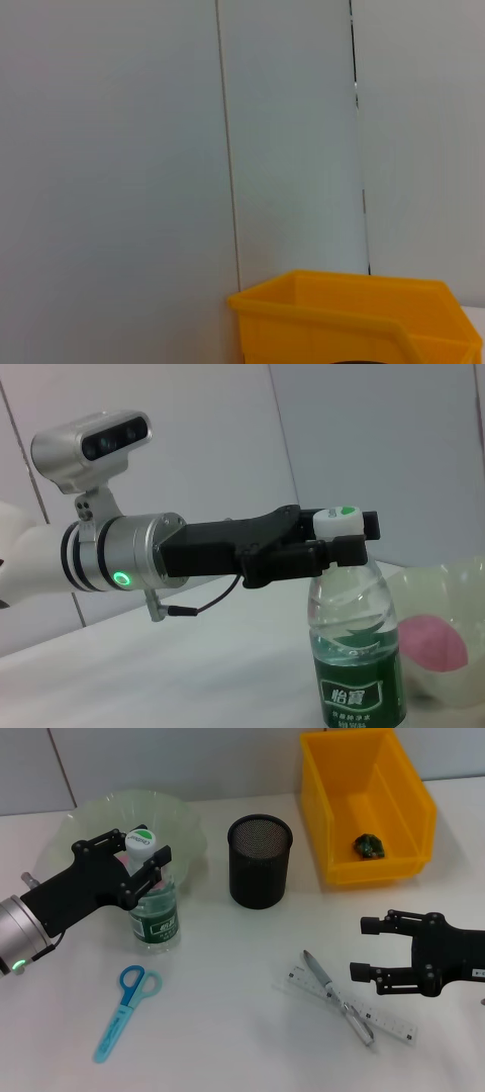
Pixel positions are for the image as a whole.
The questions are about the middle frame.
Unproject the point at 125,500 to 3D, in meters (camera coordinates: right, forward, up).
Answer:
(-0.163, 0.868, 0.063)

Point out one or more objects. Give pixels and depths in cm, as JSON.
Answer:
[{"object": "bottle", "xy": [356, 667], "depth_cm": 39.0}, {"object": "dark green label", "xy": [363, 697], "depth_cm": 39.2}]

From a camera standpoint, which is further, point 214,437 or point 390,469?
point 214,437

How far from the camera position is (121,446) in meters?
0.445

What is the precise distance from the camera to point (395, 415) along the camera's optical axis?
710 mm

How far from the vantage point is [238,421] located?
36.34 inches

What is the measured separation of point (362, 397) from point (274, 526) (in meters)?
0.406

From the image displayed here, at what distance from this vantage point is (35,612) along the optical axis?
83.7cm

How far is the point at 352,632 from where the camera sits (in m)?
0.389

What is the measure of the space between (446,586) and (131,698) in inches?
12.92

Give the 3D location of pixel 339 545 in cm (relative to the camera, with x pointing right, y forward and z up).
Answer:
(6.0, 37.5, 0.0)

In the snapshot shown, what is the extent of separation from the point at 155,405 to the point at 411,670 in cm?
56.8

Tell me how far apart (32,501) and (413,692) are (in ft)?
1.829

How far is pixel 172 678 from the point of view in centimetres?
63.1

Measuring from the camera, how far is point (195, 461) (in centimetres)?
90.4

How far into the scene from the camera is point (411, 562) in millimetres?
767

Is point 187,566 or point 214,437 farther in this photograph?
point 214,437

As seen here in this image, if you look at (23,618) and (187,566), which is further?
(23,618)
